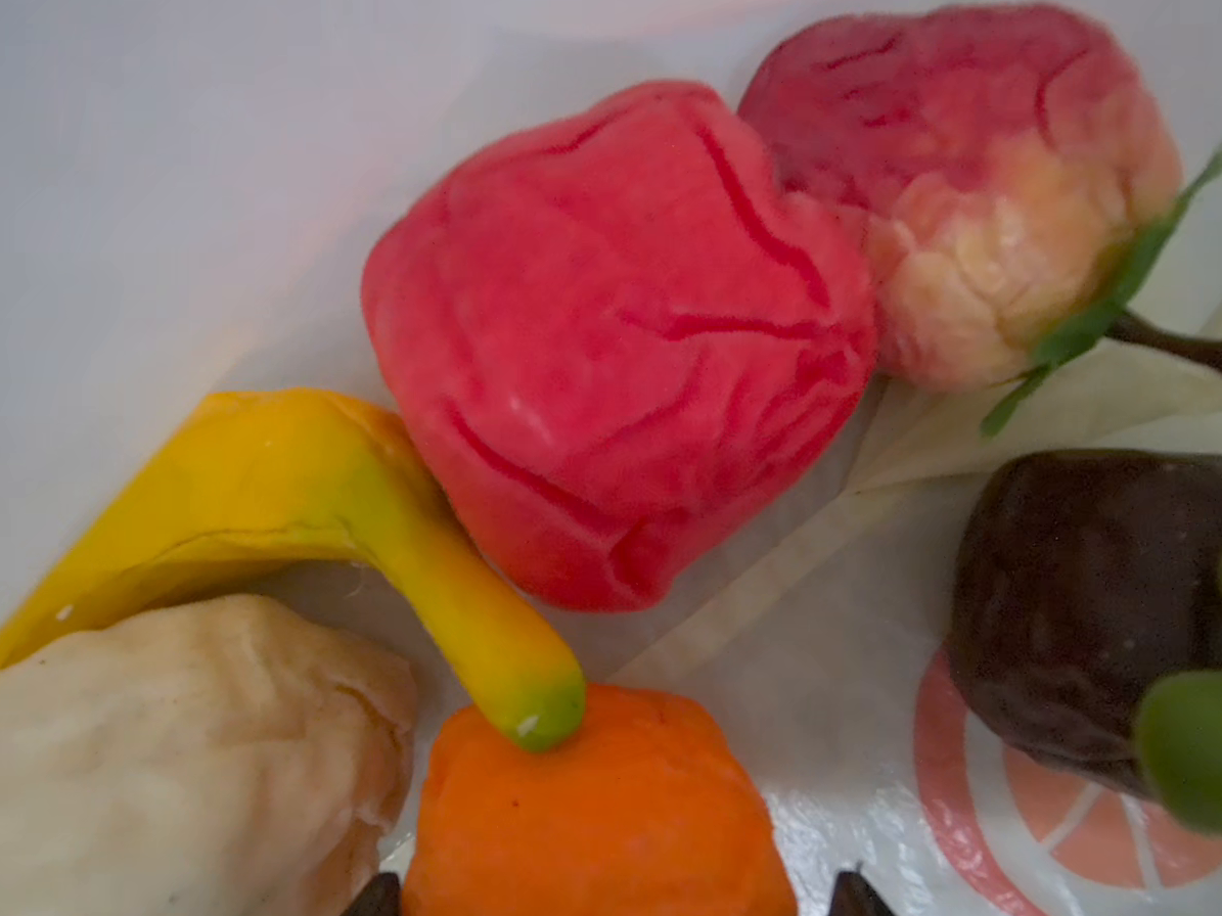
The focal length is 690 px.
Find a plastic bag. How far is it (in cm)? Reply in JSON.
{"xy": [37, 198], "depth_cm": 15.9}
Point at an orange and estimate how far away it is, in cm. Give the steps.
Location: (596, 892)
Opposite edges: (404, 886), (790, 886)
Span in the image = 790 - 404 = 386 px
Physical span ~ 4.7 cm
Distance from the camera = focal length * physical span / span in the image = 690 * 4.7 / 386 = 8.4 cm
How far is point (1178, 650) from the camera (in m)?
0.09
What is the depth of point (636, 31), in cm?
14.9
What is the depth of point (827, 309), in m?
0.09
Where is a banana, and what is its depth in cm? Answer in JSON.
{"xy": [289, 475], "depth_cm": 10.7}
